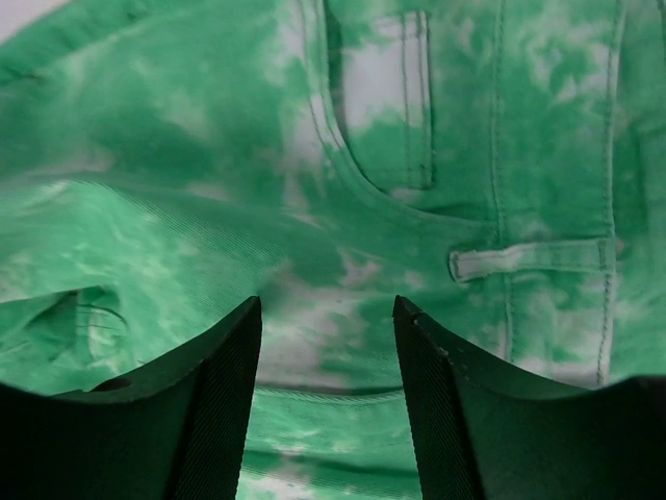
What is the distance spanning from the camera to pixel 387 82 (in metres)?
0.160

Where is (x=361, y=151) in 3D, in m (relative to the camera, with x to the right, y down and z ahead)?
(0.013, -0.041, 0.170)

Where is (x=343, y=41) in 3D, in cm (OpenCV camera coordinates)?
(0.5, -8.3, 16.0)

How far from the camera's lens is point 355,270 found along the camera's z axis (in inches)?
6.09

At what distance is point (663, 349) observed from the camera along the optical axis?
163 millimetres

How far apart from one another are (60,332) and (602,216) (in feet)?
0.870

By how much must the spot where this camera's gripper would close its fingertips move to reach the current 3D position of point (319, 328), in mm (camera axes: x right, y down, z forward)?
(-2, 10, 11)

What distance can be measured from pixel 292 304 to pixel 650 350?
0.146 metres

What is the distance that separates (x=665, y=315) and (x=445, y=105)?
0.391ft

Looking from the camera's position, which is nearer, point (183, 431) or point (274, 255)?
point (183, 431)

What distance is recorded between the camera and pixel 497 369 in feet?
0.270

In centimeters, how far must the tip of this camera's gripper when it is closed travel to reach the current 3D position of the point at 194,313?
4.9

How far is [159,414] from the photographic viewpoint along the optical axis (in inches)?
2.50

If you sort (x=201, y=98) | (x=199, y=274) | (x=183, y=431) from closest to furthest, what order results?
(x=183, y=431), (x=199, y=274), (x=201, y=98)

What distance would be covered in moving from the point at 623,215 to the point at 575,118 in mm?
40

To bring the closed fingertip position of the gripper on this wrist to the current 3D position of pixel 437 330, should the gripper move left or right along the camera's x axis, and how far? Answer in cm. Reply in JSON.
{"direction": "right", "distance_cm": 3.0}

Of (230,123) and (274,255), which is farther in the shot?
(230,123)

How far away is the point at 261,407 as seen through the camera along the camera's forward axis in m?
0.165

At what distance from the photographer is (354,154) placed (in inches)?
6.72

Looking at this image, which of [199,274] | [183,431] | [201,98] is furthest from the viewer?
[201,98]

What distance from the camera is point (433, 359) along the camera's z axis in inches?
3.68

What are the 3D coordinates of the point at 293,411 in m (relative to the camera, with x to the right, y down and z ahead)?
(-0.015, 0.065, 0.163)

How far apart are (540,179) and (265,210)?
0.107 m

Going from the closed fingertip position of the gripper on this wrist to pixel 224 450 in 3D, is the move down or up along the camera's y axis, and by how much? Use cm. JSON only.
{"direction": "down", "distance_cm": 2.8}

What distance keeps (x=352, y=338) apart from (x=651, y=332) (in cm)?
12.0

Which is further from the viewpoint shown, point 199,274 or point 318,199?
point 318,199

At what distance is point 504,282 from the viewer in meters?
0.159
